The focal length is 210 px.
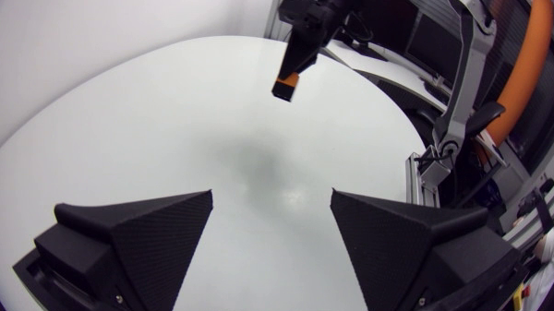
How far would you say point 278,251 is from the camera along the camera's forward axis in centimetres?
27.0

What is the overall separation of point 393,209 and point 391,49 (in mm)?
1591

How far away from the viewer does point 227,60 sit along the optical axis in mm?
624

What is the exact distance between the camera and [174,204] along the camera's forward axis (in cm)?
7.3

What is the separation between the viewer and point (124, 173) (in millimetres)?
275

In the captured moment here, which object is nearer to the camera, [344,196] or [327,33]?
[344,196]

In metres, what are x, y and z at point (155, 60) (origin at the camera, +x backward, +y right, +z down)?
(-0.536, -0.387, -0.297)

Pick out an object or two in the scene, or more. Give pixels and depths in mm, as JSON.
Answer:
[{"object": "brick", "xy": [287, 82], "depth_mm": 286}]

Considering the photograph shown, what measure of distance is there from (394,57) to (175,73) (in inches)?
71.19

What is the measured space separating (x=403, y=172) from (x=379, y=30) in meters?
1.113

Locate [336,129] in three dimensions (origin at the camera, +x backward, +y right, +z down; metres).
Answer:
(-0.500, 0.147, -0.062)

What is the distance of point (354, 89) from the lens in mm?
708

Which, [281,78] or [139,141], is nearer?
[281,78]

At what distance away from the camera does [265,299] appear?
8.64 inches

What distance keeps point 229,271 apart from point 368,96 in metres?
0.715

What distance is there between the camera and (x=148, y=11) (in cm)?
46.7

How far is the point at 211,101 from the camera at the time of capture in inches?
17.86

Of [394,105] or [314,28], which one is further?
[394,105]
